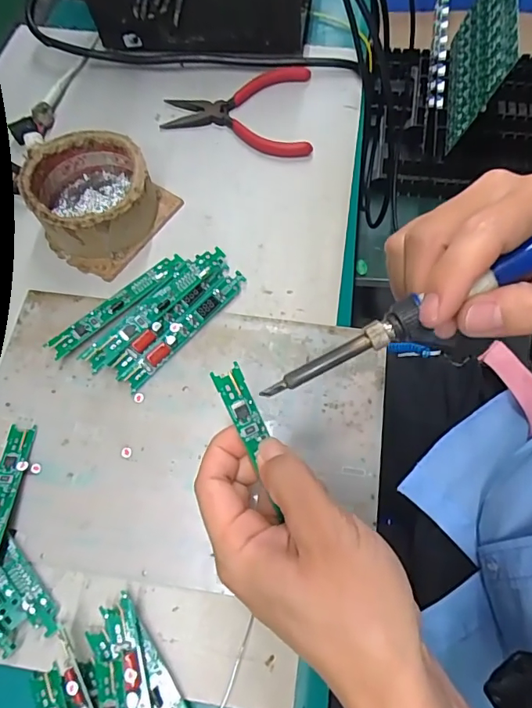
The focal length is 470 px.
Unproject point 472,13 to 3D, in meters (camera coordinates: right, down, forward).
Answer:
(0.285, -0.471, 0.654)

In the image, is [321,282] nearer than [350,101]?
Yes

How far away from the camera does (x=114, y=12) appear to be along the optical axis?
0.393 metres

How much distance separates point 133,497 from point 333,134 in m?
0.314

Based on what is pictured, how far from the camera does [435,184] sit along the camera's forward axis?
2.201 feet

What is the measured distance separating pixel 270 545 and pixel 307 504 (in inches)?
0.96

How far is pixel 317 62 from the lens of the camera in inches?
15.71

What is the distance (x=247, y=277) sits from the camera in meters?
0.340

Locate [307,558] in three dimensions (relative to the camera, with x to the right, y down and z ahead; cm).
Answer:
(1.7, 8.5, 19.6)

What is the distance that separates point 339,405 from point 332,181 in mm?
177

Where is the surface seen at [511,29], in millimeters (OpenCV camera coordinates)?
(282, -374, 545)

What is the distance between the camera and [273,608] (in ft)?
0.645

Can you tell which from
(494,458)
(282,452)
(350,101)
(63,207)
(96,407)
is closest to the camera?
(282,452)

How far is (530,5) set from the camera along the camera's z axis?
1.055 m

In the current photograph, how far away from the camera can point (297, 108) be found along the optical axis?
396 millimetres

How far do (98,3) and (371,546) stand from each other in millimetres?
454

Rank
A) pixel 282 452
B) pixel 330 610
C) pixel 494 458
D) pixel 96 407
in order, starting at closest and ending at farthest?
pixel 330 610, pixel 282 452, pixel 96 407, pixel 494 458

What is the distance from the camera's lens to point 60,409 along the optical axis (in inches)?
12.01

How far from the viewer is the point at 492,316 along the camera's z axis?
8.13 inches

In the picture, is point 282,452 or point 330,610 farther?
point 282,452

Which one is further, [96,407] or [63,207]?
[63,207]

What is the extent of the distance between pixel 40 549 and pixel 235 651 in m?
0.125

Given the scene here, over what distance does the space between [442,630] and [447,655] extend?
0.017 metres
